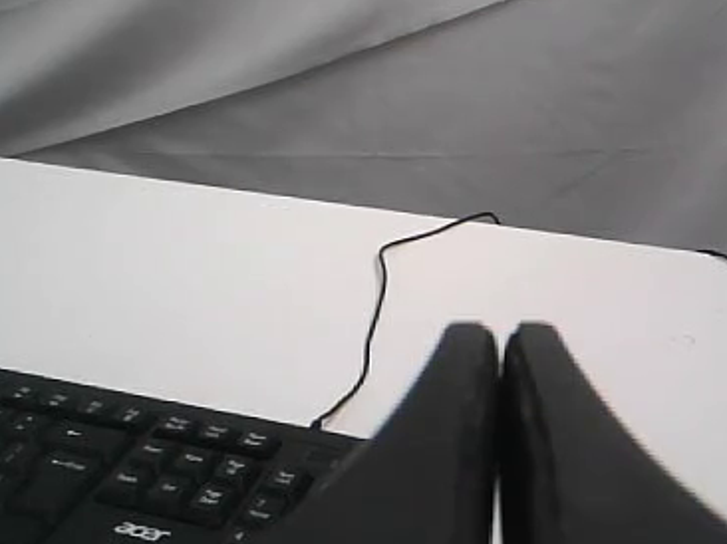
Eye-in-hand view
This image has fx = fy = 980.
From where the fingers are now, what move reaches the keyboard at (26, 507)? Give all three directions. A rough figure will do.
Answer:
182 millimeters to the left, 189 millimeters down and 222 millimeters forward
